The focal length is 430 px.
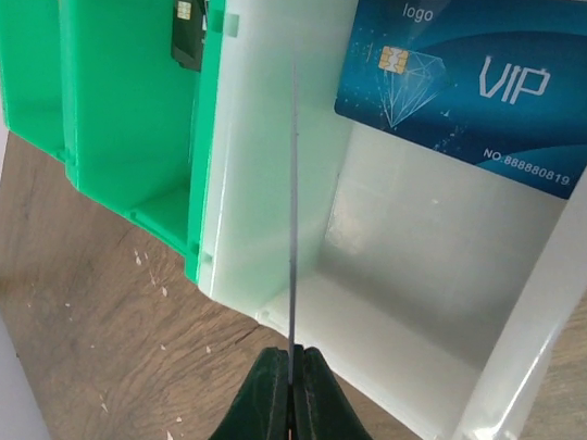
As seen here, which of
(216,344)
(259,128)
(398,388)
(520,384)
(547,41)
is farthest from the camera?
(216,344)

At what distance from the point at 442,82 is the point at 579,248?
77 millimetres

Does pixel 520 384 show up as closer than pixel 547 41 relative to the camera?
Yes

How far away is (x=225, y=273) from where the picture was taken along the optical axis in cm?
17.6

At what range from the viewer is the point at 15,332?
0.779m

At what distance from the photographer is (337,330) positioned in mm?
204

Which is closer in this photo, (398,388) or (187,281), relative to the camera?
(398,388)

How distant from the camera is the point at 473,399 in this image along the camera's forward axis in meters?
0.116

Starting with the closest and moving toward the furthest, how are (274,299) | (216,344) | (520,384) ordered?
1. (520,384)
2. (274,299)
3. (216,344)

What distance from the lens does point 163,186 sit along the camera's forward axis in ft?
0.923

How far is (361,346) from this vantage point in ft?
0.650

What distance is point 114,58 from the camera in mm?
225

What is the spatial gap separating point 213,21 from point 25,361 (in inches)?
33.94

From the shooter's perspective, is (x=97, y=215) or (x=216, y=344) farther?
(x=97, y=215)

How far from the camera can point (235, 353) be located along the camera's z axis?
0.316 meters

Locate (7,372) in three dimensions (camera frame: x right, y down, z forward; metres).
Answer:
(-0.576, 0.306, 0.831)

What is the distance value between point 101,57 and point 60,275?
0.410 metres

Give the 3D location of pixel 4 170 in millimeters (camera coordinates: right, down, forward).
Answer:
(-420, -73, 601)

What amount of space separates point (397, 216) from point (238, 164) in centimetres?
8.1

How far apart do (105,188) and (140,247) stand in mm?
133

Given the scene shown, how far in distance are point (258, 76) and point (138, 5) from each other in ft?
0.401

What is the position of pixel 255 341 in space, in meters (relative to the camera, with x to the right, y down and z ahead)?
(-0.026, 0.085, 0.295)

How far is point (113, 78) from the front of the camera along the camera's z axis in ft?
0.750
